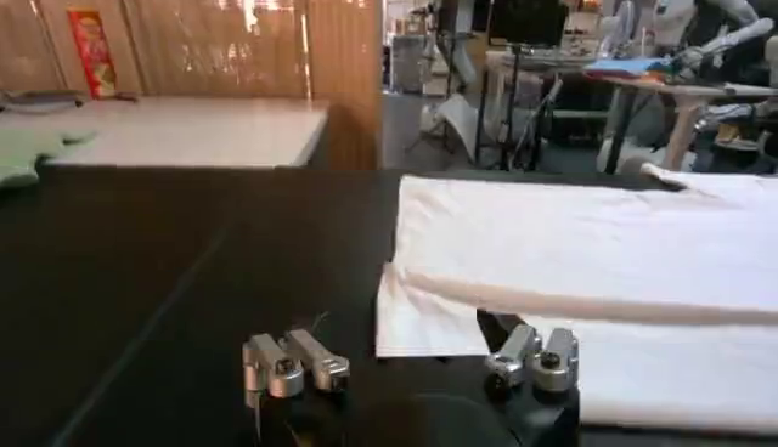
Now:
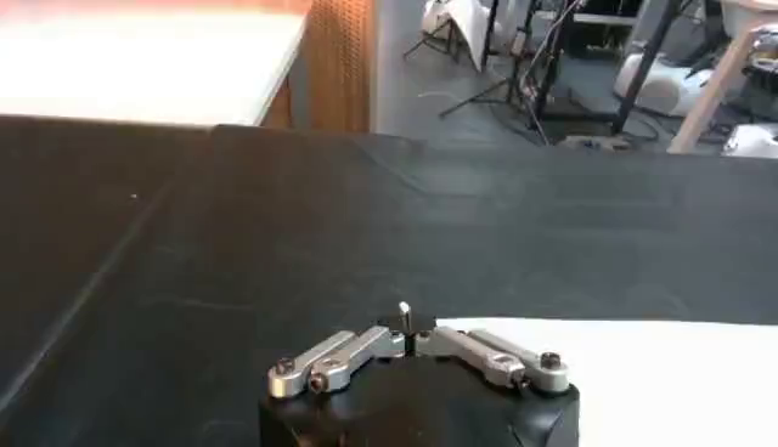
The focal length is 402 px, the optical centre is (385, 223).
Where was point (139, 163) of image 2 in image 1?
[229, 188]
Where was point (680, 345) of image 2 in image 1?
[573, 257]
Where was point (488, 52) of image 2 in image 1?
[479, 145]
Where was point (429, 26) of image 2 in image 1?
[427, 126]
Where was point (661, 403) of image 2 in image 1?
[556, 278]
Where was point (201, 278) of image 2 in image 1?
[280, 235]
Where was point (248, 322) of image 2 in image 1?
[312, 252]
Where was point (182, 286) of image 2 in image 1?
[270, 239]
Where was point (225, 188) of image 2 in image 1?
[287, 198]
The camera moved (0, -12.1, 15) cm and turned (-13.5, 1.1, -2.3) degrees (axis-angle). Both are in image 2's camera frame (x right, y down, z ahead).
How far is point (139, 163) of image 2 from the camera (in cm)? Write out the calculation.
Match in image 1: (229, 188)
Lens distortion: small
Without the rotation = (229, 188) rotated by (13.5, -1.1, 2.3) degrees = (215, 81)
Parallax in y = 81 − 163 = -82 px
Pixels from centre = 81 − 223 = -142 px
Depth = (focal length × move down − pixels from centre × move ahead) / parallax = (402 × (-12.1) − (-142) × 15) / (-82) = (-4864.2 − (-2130)) / (-82) = -2734.2 / (-82) = 33.3 cm
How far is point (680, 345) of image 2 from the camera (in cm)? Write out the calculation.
Match in image 1: (573, 257)
Lens distortion: small
Without the rotation = (573, 257) rotated by (13.5, -1.1, 2.3) degrees = (565, 169)
Parallax in y = 169 − 345 = -176 px
Pixels from centre = 169 − 223 = -54 px
Depth = (focal length × move down − pixels from centre × move ahead) / parallax = (402 × (-12.1) − (-54) × 15) / (-176) = (-4864.2 − (-810)) / (-176) = -4054.2 / (-176) = 23.0 cm
